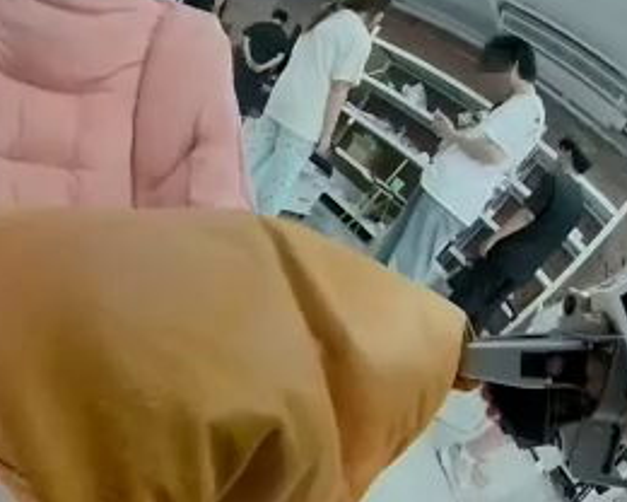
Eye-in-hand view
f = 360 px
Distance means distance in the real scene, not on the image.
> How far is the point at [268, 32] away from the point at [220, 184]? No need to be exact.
4.6m
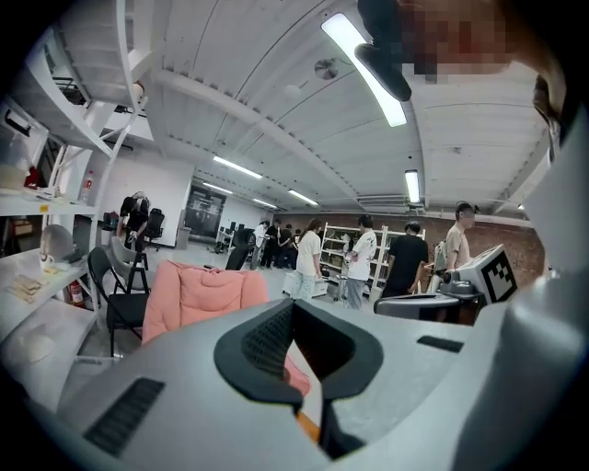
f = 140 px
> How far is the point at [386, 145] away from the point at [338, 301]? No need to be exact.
3.2m
